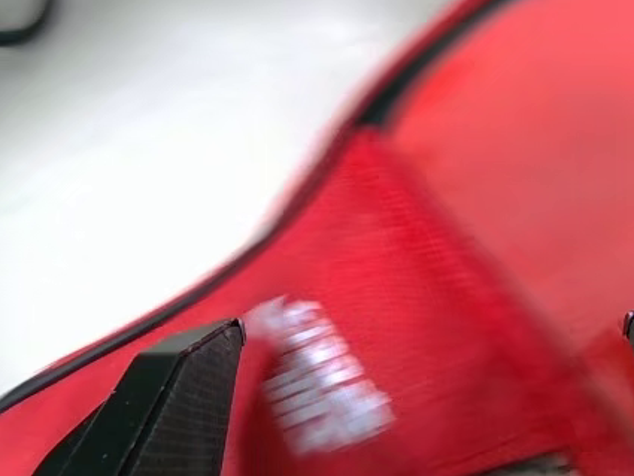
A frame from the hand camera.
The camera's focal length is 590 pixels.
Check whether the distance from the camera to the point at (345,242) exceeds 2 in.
Yes

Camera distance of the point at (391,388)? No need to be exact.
~0.10 m

